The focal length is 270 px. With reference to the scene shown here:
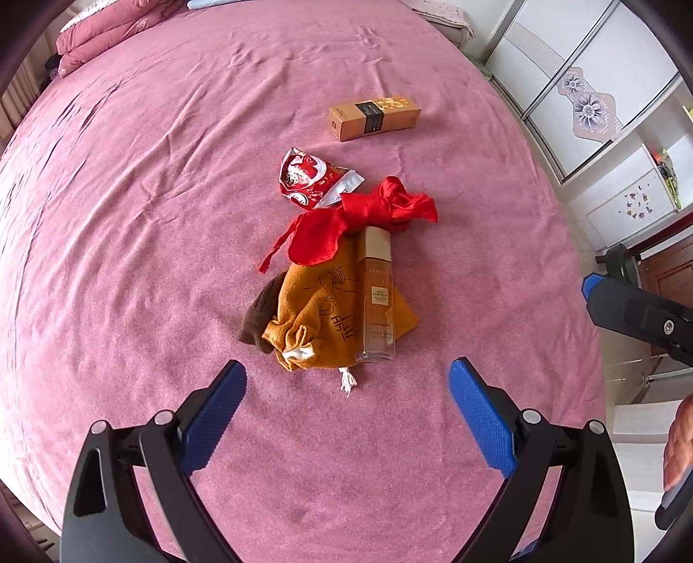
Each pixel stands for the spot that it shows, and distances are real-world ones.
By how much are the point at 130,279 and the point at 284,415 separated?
0.216 metres

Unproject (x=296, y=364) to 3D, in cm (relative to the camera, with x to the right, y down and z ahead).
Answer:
(-3.8, 5.4, 18.6)

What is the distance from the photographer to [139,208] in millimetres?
239

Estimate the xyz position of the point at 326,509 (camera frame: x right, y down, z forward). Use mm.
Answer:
(-21, 210, 190)

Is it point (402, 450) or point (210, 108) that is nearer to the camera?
point (402, 450)

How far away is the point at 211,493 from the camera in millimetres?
176

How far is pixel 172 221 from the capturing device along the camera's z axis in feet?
0.799

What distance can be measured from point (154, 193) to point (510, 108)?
6.557 feet

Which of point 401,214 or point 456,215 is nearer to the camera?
point 401,214

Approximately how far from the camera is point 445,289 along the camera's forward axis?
0.269 metres

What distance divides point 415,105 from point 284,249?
273 millimetres

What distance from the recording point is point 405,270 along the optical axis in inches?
10.54

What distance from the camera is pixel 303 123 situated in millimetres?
307

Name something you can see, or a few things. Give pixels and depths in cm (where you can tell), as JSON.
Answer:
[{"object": "mustard drawstring pouch", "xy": [316, 312], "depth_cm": 20.2}, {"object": "orange carton", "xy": [375, 117], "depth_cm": 28.5}, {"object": "tall amber glass bottle", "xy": [379, 299]}, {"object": "white wardrobe", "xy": [576, 87]}, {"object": "red cloth bag", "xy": [360, 217], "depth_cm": 23.6}]

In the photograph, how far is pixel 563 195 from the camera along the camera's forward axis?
1.109 metres

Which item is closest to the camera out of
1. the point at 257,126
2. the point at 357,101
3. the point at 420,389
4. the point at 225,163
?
the point at 420,389

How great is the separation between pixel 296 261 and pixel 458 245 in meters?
0.189

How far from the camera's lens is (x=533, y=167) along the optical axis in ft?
1.257
